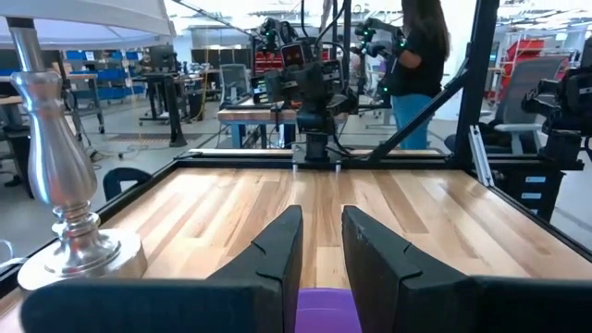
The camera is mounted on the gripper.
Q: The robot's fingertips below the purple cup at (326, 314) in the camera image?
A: Nope.
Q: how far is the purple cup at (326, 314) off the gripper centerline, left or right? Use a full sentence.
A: To line the gripper up with the purple cup at (326, 314), it needs to move 0.7 cm to the right.
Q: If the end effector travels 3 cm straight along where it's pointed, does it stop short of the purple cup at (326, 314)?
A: yep
